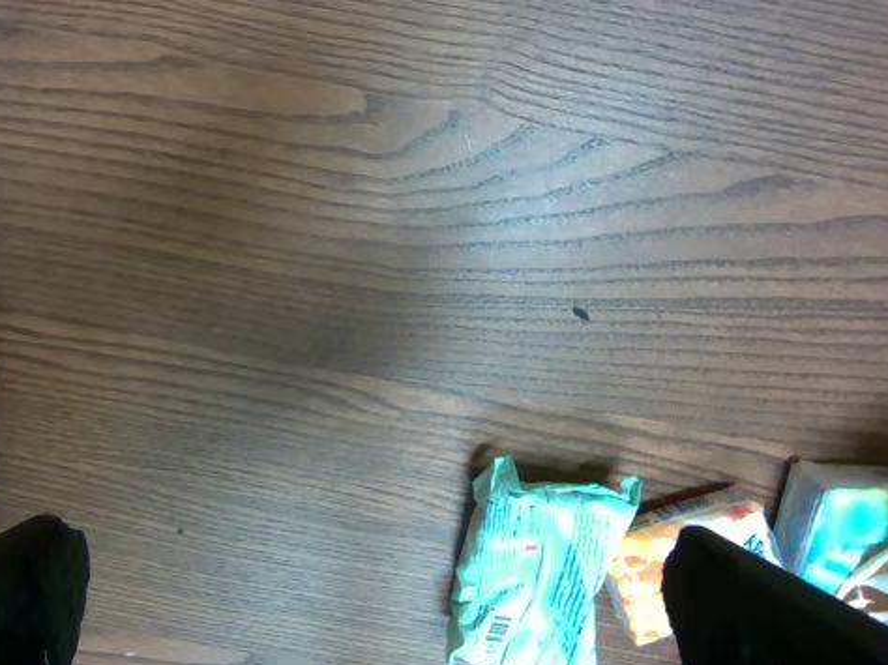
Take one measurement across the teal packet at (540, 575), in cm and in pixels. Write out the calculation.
Actual span ≈ 6.5 cm
Opposite edges: (460, 561), (602, 586)
Apparent span = √((602 - 460)² + (586 - 561)²) = 144 px
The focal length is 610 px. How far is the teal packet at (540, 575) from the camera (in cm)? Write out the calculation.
Depth = focal length · actual span / apparent span = 610 · 6.5 / 144 = 27.5 cm
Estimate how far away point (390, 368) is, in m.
0.281
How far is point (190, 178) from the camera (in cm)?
26.2
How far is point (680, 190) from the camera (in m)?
0.260
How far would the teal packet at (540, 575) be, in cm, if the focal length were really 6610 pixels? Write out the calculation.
Depth = focal length · actual span / apparent span = 6610 · 6.5 / 144 = 298.4 cm
